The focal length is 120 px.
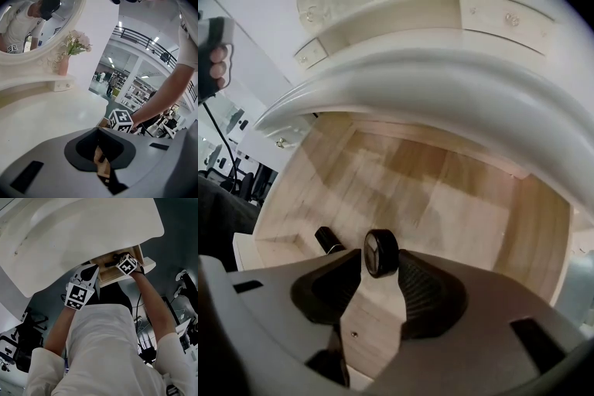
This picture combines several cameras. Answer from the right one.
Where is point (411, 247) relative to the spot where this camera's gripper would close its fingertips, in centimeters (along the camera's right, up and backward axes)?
(4.1, -0.5, -2.2)

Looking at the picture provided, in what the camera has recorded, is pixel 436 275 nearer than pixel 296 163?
Yes

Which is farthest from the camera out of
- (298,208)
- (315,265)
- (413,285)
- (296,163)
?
(298,208)

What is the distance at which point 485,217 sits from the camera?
12.1cm

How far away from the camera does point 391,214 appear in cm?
14.0

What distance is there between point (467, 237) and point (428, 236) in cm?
4.4

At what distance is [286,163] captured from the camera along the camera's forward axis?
0.114m

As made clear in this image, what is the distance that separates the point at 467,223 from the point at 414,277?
86mm

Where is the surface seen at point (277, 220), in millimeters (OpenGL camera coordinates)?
(-175, -36, -123)

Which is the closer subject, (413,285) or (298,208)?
(413,285)

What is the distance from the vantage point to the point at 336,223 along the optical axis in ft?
0.487

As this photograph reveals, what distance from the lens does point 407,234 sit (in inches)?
5.20

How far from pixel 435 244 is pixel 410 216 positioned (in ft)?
0.135

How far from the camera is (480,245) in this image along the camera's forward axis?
0.115 metres

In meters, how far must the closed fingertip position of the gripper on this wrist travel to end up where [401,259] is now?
0.030

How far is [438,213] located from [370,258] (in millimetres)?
87

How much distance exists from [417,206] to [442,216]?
0.030 m

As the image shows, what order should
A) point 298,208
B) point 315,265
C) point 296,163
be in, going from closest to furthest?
point 315,265 < point 296,163 < point 298,208

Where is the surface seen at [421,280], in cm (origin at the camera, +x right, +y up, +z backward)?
(1.9, -5.5, -7.0)

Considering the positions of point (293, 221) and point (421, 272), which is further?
point (293, 221)

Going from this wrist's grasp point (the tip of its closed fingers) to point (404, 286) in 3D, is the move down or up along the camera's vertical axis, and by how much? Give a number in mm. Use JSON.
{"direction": "down", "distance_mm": 28}

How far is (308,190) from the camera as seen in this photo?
0.500 feet

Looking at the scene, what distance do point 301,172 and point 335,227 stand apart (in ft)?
0.314

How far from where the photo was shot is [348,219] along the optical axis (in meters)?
0.148

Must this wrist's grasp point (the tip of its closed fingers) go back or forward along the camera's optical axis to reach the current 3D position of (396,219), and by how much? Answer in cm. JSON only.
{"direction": "forward", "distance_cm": 3.2}

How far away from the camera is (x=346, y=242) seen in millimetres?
141

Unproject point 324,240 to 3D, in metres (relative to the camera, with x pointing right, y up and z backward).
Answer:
(-0.092, -0.056, -0.131)
